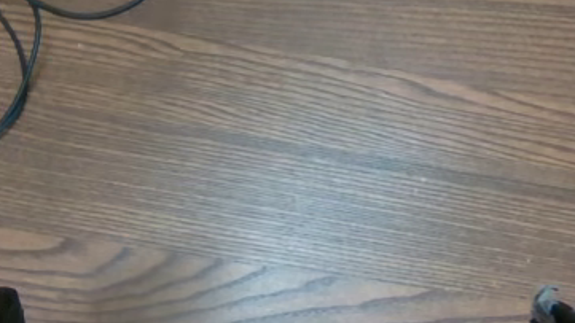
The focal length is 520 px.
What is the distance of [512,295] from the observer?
37.9 cm

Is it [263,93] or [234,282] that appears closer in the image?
[234,282]

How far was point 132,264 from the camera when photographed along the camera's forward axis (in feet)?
1.13

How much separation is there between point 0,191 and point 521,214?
374 millimetres

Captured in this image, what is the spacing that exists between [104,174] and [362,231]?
0.609 feet

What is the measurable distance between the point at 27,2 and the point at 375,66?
268 mm

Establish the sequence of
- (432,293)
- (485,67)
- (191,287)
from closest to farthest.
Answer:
(191,287) → (432,293) → (485,67)

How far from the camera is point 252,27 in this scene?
40.0 centimetres

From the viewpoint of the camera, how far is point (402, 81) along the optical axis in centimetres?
40.8

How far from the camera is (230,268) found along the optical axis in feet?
1.16

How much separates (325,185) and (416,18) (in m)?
0.16

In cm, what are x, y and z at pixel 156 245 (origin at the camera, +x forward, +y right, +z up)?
(35.1, -8.8, -5.7)

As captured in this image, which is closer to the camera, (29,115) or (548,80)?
(29,115)

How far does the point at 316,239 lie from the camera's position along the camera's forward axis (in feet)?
1.21

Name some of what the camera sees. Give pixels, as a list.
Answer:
- cables (11,11)

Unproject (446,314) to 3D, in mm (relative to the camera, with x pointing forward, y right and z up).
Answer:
(369, 112, -107)

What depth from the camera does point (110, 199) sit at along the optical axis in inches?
13.92

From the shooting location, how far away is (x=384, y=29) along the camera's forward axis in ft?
1.37
